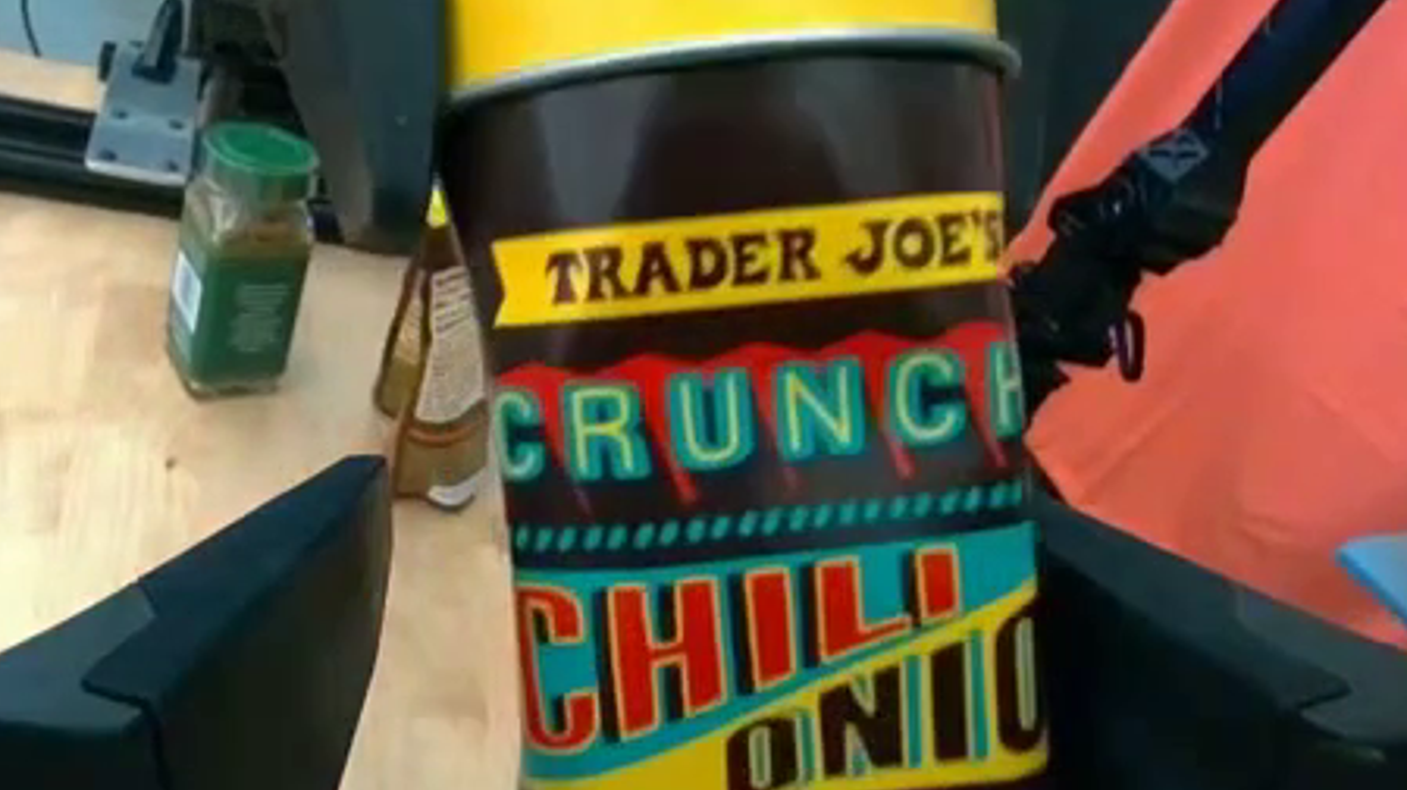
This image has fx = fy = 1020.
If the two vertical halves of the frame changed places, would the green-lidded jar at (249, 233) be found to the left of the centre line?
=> No.
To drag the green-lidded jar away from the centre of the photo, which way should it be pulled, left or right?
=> Left.
